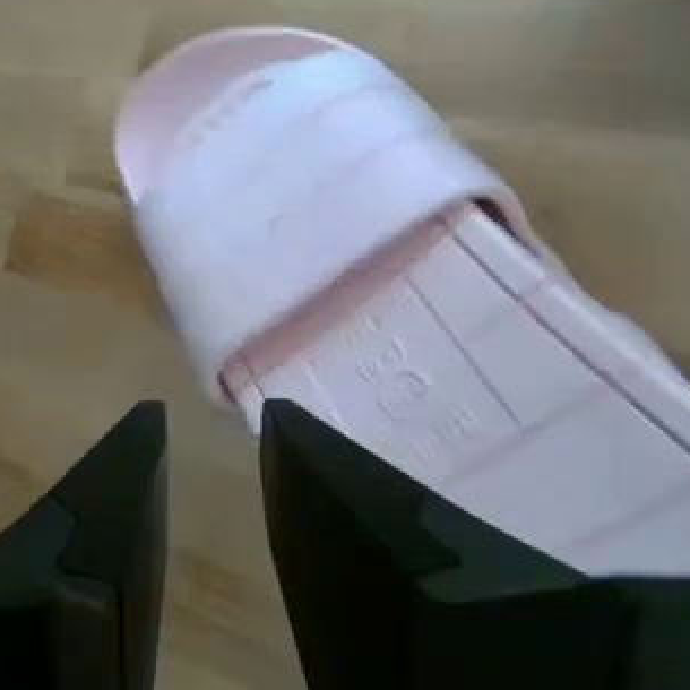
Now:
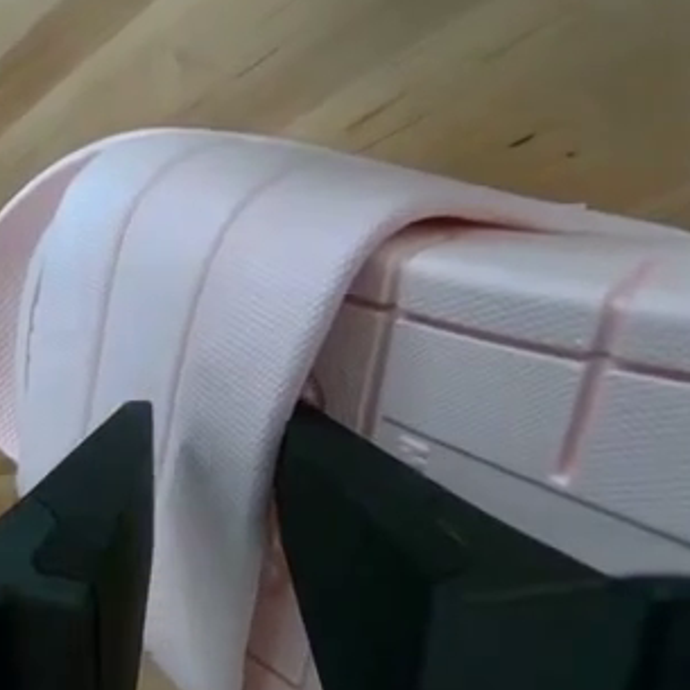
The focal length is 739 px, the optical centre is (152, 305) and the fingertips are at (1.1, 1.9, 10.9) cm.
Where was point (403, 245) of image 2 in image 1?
[472, 205]
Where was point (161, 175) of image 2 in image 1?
[364, 89]
